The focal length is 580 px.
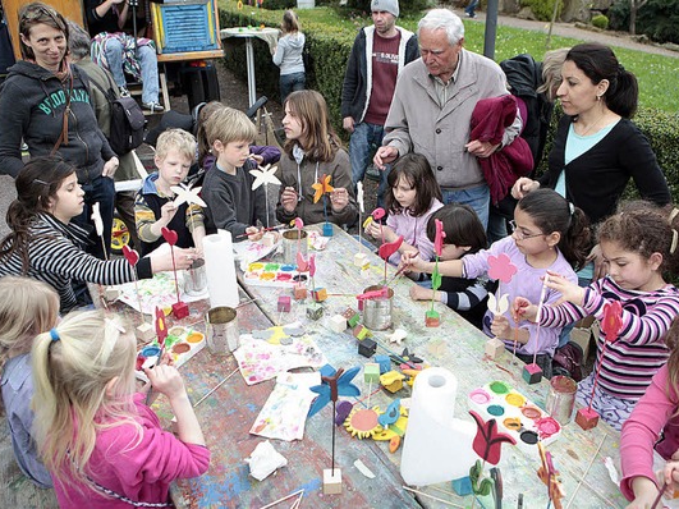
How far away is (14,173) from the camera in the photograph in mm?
3368

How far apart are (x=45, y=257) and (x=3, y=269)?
0.64 ft

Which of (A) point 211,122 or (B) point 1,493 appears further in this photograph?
(A) point 211,122

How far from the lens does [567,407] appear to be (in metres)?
1.84

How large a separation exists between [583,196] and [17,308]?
2.57m

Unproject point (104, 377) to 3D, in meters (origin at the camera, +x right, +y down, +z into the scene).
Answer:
(-0.64, 0.34, 1.61)

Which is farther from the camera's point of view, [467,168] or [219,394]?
[467,168]

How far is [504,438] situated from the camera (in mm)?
1364

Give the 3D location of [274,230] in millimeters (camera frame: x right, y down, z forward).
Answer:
(-360, -131, 3243)

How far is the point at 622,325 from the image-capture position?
1.84 m

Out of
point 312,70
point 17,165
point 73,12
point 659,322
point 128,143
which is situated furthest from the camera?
point 312,70

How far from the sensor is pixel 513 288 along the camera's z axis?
8.48 feet

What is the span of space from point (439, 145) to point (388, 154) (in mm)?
307

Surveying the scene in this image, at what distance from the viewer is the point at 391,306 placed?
7.87 feet

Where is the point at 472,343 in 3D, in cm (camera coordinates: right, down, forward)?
(52, 35, 227)

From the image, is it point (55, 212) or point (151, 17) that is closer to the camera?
point (55, 212)

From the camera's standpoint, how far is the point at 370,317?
2364 mm

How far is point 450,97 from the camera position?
3.36m

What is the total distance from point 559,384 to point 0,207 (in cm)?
604

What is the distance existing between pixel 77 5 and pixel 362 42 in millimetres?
3676

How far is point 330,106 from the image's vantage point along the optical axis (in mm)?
8157

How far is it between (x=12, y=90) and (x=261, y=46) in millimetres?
7447

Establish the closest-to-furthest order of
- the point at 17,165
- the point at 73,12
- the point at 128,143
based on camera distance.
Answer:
the point at 17,165, the point at 128,143, the point at 73,12
